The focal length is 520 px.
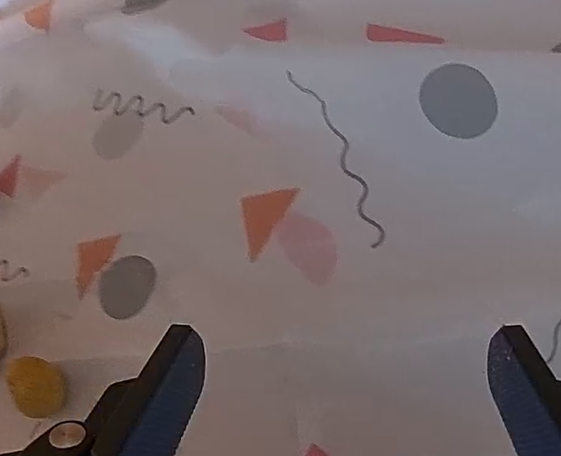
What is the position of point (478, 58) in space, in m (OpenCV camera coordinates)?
(0.072, -0.062, 0.171)

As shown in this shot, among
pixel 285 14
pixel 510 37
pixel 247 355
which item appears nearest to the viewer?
pixel 247 355

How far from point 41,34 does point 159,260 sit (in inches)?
7.09

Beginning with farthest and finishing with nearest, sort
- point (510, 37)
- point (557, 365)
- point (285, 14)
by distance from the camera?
1. point (285, 14)
2. point (510, 37)
3. point (557, 365)

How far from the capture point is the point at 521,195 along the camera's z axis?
18.3 centimetres

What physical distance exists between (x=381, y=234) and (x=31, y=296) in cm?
16.7

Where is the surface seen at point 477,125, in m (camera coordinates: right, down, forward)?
(0.074, -0.038, 0.181)

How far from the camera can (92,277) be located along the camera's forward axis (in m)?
0.224

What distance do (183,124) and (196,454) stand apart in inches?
6.01

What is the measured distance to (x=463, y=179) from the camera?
0.193 meters

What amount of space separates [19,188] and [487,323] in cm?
24.5

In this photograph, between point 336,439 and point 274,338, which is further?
point 274,338

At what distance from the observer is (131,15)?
0.877 ft

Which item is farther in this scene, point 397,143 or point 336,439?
point 397,143

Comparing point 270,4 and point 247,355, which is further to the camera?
point 270,4

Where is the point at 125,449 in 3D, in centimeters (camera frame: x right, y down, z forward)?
(-2.6, 3.6, 7.5)

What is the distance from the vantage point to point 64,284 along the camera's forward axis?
0.227 metres

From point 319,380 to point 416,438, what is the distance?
0.133 ft

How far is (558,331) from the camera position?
161 mm

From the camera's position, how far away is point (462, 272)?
0.595 feet

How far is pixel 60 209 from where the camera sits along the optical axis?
0.248 meters

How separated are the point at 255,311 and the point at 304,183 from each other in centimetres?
5.8

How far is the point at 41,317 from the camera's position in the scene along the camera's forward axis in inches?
8.75
